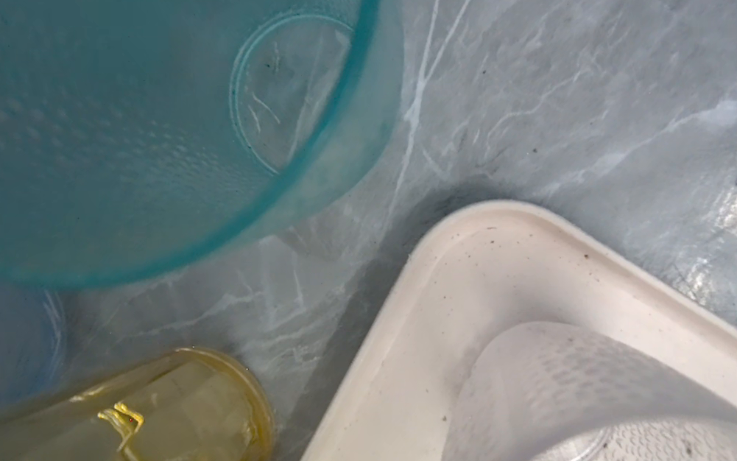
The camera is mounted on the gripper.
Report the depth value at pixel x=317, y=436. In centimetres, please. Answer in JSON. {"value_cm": 17.2}
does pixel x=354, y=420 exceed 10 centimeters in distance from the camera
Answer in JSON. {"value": true}
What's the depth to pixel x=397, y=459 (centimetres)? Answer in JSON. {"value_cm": 17.8}
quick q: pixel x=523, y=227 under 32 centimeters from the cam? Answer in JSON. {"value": true}
